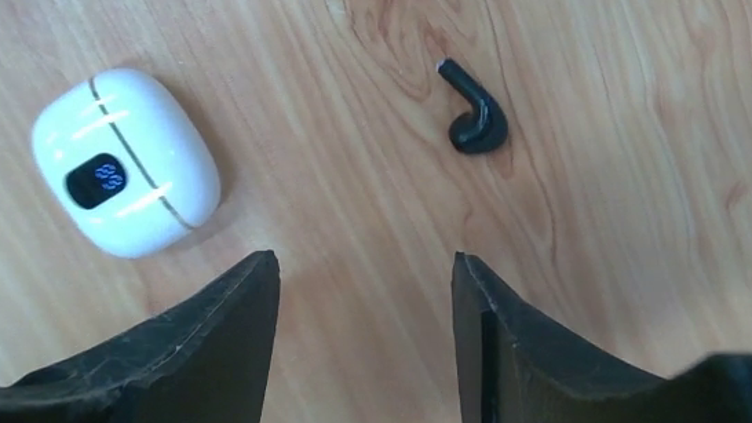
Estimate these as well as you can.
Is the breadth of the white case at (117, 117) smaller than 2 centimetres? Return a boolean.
false
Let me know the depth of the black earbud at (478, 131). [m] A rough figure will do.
Estimated at 0.18 metres.
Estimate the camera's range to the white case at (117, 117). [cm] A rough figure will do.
Close to 17 centimetres.
